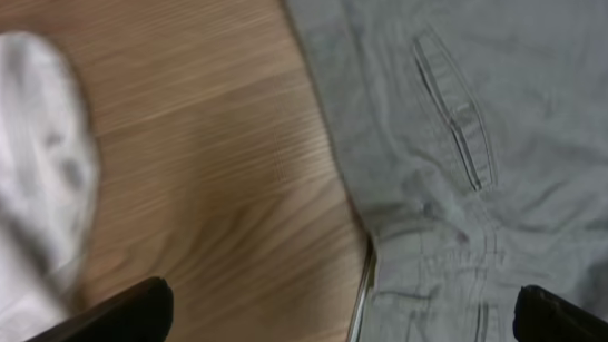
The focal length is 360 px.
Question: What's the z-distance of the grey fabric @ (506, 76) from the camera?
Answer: 30.0 centimeters

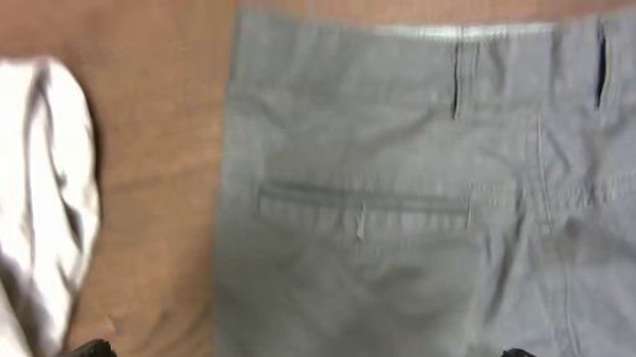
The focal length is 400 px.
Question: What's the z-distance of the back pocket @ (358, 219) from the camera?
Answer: 25.5 centimeters

